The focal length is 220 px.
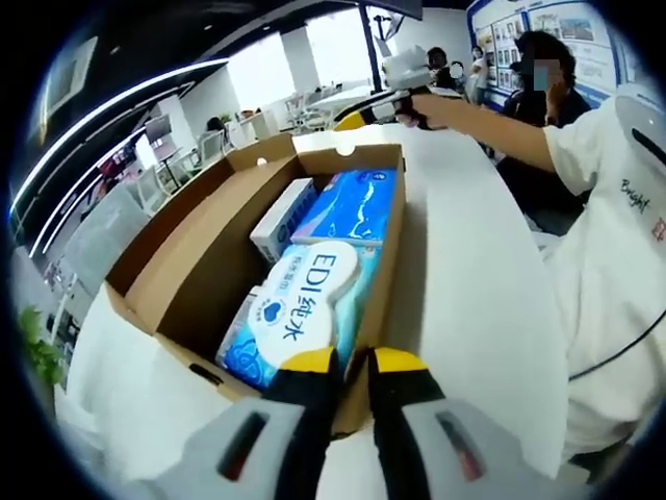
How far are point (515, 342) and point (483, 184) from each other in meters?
0.280

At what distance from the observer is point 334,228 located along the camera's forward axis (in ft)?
0.675

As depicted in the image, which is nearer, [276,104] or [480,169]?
[480,169]

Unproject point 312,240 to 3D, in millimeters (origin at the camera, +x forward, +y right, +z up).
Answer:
(203, -33, 12)

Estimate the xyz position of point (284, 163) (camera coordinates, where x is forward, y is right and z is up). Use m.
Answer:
(0.281, -0.090, 0.127)

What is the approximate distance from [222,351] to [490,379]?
235 millimetres

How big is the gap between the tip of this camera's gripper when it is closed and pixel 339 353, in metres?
0.011

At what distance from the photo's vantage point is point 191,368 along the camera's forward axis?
94 mm

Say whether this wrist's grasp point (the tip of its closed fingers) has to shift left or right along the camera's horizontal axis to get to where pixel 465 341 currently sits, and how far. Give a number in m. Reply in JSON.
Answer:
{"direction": "right", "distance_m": 0.107}

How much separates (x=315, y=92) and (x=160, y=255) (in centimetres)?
406.0

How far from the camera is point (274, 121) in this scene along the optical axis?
377.7 centimetres

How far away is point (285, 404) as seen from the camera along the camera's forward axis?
0.189 feet

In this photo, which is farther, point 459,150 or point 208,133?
point 208,133

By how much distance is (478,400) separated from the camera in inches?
4.86

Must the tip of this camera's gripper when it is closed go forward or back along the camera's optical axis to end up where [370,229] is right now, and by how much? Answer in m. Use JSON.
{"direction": "forward", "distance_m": 0.072}

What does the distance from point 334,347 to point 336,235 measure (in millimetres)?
104

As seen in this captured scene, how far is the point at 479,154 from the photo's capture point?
40.8 centimetres

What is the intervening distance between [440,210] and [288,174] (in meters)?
0.219

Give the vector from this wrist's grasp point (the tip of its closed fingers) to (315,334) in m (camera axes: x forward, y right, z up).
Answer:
(0.004, -0.018, 0.000)

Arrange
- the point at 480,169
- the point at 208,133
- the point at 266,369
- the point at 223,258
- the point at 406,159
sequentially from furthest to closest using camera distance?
1. the point at 208,133
2. the point at 406,159
3. the point at 480,169
4. the point at 223,258
5. the point at 266,369

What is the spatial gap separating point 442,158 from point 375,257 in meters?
0.360

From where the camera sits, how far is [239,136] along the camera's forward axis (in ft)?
11.016

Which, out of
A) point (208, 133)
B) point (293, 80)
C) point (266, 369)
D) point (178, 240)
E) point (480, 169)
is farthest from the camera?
point (293, 80)

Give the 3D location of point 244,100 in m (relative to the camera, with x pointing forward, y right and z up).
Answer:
(3.568, -2.306, 3.376)

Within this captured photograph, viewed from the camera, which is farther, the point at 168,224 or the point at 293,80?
the point at 293,80

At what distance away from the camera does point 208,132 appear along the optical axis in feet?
6.796

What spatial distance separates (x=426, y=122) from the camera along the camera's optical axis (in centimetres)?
31.6
